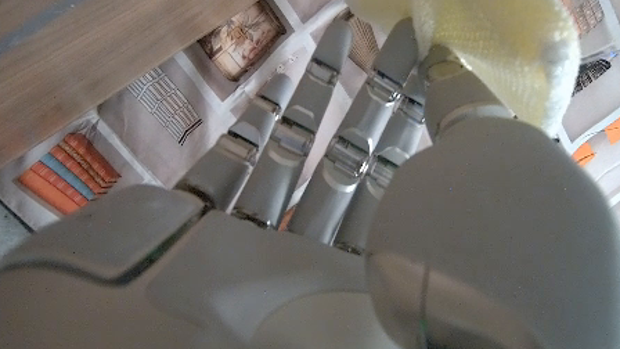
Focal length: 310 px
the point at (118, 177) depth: 592 mm.
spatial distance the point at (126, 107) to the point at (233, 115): 179 mm.
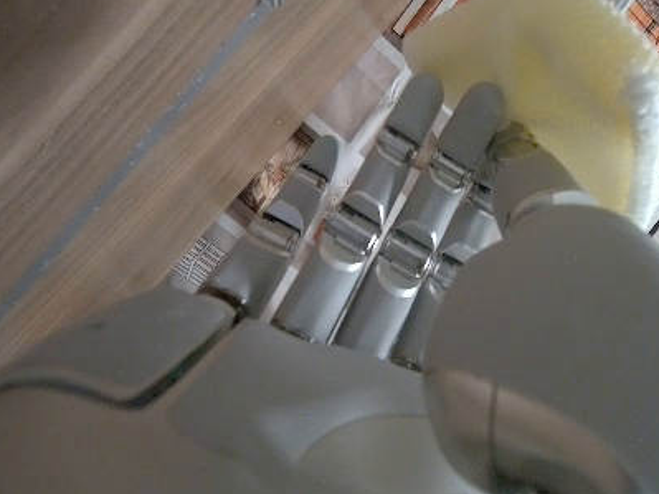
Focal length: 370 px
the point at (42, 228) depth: 299 mm.
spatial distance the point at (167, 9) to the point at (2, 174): 124 mm.
